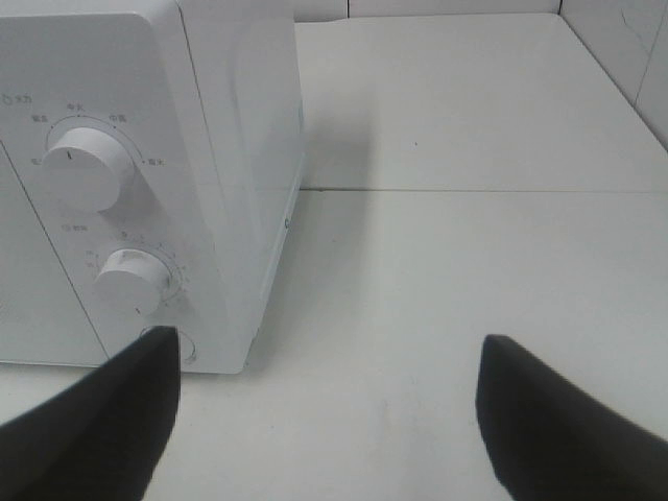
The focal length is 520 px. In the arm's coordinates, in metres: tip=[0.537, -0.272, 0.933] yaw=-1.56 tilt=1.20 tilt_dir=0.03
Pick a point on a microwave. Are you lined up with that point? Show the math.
Microwave: at (151, 115)
Where the gripper would land if lowered straight down: below the picture
Offset right in the picture ≈ -0.086 m
Offset up in the picture ≈ 0.157 m
Picture right, in the arm's axes = (cos(yaw), sin(yaw)) = (cos(-1.56), sin(-1.56)) = (0.011, -1.000)
Picture up, in the arm's axes = (-sin(yaw), cos(yaw)) = (1.000, 0.011)
Move = offset right * picture right + offset up * picture up = -0.086 * (0.011, -1.000) + 0.157 * (1.000, 0.011) = (0.156, 0.088) m
Goal = tip + move = (0.537, -0.272) + (0.156, 0.088) = (0.693, -0.184) m
Distance to move = sqrt(0.156^2 + 0.088^2) = 0.179 m
Lined up (within 0.02 m)? 0.179 >= 0.02, so no
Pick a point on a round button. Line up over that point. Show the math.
Round button: at (89, 167)
Where the gripper would land if lowered straight down: below the picture
Offset right in the picture ≈ -0.115 m
Offset up in the picture ≈ 0.139 m
Picture right, in the arm's axes = (cos(yaw), sin(yaw)) = (cos(-1.56), sin(-1.56)) = (0.011, -1.000)
Picture up, in the arm's axes = (-sin(yaw), cos(yaw)) = (1.000, 0.011)
Move = offset right * picture right + offset up * picture up = -0.115 * (0.011, -1.000) + 0.139 * (1.000, 0.011) = (0.138, 0.117) m
Goal = tip + move = (0.537, -0.272) + (0.138, 0.117) = (0.675, -0.155) m
Distance to move = sqrt(0.138^2 + 0.117^2) = 0.181 m
Lined up before the move (within 0.02 m)? 0.181 >= 0.02, so no
